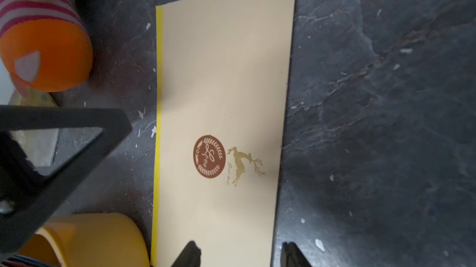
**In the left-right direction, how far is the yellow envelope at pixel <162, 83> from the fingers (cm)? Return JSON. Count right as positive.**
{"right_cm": -7.3}

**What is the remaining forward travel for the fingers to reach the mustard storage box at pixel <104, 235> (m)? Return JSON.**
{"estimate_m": 0.052}

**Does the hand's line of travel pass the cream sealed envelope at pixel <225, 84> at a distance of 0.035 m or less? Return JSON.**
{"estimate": false}

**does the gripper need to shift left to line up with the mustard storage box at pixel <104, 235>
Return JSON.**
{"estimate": true}

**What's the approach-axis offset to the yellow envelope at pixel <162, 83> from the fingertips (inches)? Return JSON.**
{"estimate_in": 4.3}

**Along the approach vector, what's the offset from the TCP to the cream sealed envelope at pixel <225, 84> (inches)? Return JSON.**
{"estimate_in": 3.1}

